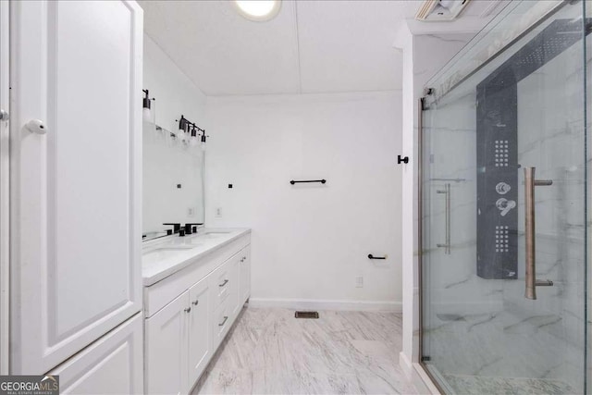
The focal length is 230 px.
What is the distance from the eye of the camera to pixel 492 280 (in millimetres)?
1239

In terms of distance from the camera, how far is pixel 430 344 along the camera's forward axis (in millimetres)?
1444

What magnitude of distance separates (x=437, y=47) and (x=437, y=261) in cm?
138

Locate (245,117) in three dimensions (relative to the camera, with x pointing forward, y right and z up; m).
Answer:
(2.56, -0.56, 0.89)

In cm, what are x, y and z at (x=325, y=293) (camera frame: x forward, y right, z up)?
(247, 31, -104)

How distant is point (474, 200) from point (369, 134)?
137cm

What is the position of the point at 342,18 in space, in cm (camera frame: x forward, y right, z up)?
(144, 29, 113)

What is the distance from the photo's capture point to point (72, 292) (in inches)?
24.3

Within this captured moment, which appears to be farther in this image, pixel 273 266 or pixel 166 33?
pixel 273 266

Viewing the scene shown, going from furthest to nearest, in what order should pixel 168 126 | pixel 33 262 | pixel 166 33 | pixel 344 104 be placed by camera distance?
pixel 344 104 → pixel 168 126 → pixel 166 33 → pixel 33 262

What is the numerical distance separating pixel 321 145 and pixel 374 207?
2.88 ft

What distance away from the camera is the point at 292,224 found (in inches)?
99.1

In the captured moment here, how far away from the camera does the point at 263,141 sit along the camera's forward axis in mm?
2545

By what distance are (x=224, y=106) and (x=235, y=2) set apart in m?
1.32

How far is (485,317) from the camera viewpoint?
4.11 feet

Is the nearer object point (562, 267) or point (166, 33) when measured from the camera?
point (562, 267)

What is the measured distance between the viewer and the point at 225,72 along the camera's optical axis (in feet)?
6.81

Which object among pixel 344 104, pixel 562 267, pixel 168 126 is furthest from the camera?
pixel 344 104

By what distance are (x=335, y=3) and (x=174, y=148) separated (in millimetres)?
1616

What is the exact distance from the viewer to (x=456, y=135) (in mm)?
1390

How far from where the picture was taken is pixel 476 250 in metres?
1.31

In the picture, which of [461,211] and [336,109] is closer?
[461,211]

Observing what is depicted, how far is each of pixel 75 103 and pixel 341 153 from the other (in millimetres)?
2175
